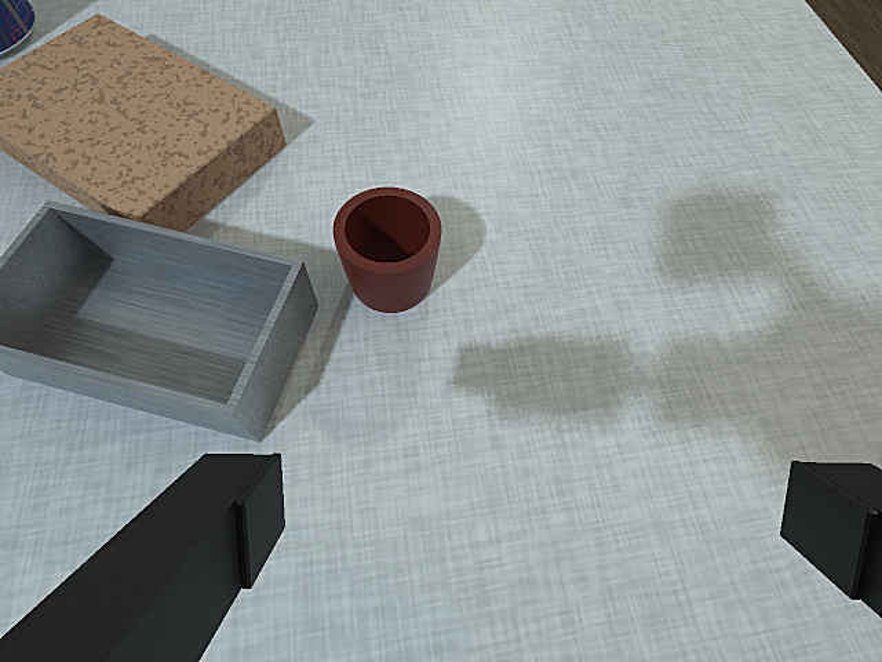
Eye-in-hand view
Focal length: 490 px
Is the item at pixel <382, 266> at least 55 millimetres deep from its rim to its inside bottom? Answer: No
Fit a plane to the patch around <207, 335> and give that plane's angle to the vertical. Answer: About 90°
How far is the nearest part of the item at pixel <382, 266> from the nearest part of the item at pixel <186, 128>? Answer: About 78 millimetres
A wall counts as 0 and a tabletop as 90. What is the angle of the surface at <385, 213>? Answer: About 4°
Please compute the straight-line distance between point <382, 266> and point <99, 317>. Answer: About 133 millimetres
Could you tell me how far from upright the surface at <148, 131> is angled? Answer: About 90°
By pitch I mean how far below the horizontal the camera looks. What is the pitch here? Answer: About 63°
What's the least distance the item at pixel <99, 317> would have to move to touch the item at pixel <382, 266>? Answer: About 15 millimetres
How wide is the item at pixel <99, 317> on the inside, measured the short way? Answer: About 61 millimetres
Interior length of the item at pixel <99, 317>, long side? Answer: About 107 millimetres
